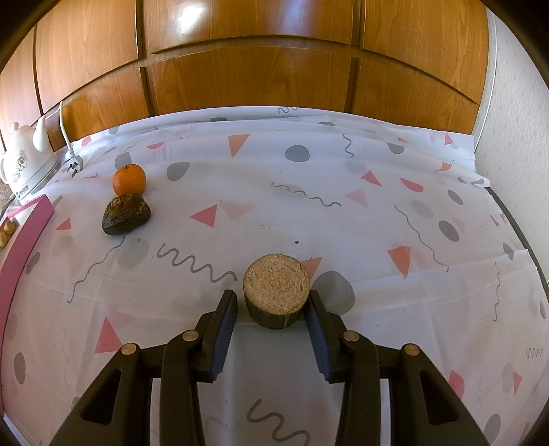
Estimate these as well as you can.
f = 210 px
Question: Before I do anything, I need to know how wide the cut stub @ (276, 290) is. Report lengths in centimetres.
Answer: Just about 3.3 centimetres.

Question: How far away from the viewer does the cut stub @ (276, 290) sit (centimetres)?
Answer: Estimated at 10.2 centimetres.

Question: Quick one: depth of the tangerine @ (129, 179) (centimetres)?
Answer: It's 17.2 centimetres away.

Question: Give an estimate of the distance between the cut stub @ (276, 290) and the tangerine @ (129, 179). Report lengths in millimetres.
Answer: It's about 181 millimetres.

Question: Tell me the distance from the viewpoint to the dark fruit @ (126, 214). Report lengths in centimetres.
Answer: Maybe 14.5 centimetres.

